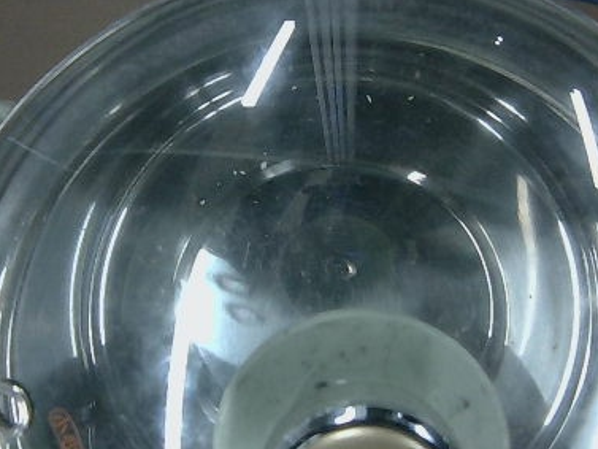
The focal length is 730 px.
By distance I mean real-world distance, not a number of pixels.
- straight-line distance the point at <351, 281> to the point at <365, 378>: 91 millimeters
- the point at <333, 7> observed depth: 192 millimeters
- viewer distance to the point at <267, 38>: 198 millimeters
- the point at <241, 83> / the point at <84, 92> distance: 43 millimeters
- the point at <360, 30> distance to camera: 197 millimeters
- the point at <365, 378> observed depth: 158 millimeters
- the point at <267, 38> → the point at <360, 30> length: 25 millimeters
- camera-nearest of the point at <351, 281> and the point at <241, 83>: the point at <241, 83>
